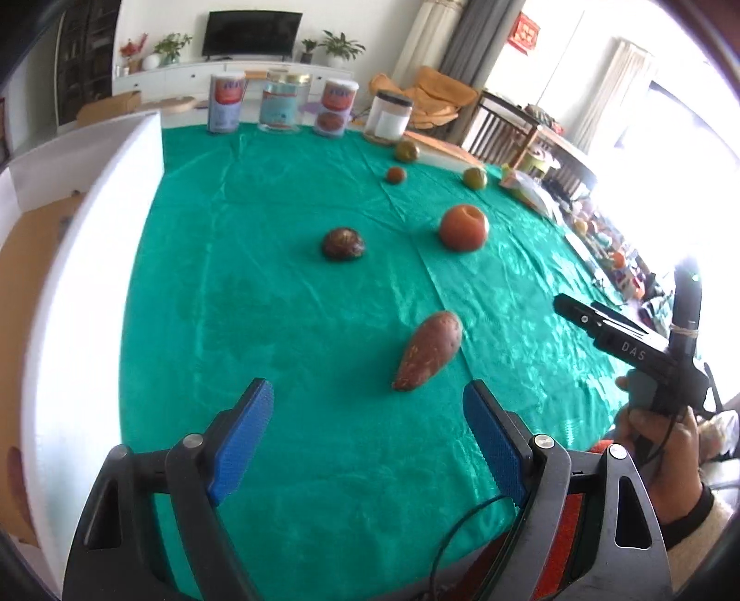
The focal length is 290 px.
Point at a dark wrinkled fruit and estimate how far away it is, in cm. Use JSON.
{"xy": [343, 244], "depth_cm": 28.1}
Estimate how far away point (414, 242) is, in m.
0.351
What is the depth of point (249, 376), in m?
0.196
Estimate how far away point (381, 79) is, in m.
1.625
